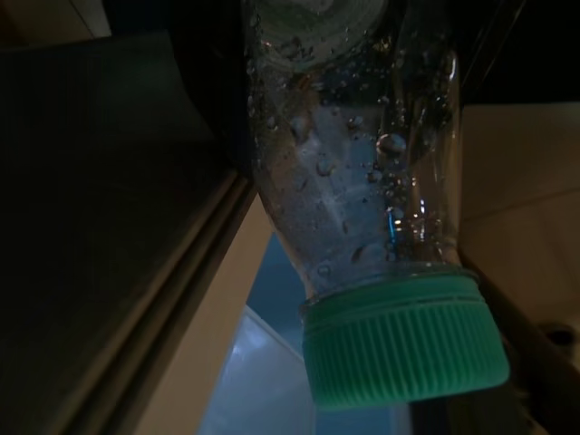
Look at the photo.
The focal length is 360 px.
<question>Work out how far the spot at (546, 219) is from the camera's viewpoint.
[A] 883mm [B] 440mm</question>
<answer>[A]</answer>
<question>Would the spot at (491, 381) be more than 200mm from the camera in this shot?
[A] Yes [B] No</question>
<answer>[B]</answer>
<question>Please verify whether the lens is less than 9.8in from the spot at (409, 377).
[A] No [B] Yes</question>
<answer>[B]</answer>
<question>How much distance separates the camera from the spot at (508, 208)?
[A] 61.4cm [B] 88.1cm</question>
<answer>[B]</answer>
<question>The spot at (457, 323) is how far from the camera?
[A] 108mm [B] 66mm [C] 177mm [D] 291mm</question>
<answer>[A]</answer>
